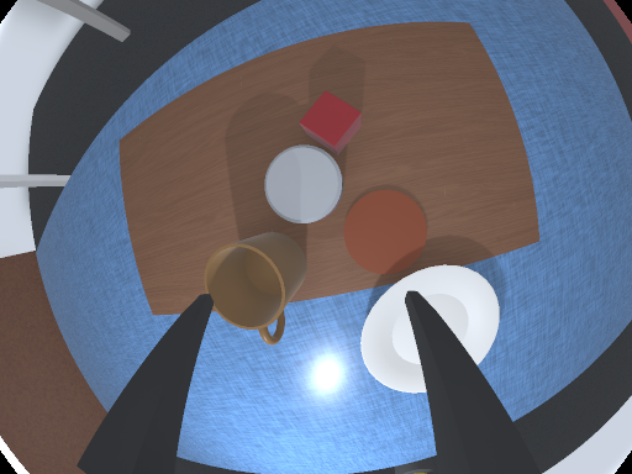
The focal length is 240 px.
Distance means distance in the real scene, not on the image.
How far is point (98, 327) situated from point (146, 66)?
1766 millimetres

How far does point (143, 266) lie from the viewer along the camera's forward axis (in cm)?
34.1

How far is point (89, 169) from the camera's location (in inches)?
13.82

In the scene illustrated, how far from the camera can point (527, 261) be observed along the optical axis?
0.778 feet

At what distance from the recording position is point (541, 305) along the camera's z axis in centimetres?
23.7

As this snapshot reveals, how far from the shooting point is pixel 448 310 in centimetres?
26.2

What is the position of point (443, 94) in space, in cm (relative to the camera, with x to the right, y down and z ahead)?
(16.2, -18.0, 23.2)

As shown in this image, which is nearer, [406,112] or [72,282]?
[406,112]

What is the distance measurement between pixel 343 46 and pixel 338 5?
92 millimetres

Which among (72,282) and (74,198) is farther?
(72,282)

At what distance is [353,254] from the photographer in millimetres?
274

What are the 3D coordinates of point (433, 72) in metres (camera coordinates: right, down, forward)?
(0.153, -0.214, 0.229)

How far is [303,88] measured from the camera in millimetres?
261

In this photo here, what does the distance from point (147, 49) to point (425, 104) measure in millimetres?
2084

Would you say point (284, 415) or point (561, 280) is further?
point (284, 415)

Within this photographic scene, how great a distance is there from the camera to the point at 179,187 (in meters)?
0.307

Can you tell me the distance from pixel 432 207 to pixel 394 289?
105 mm
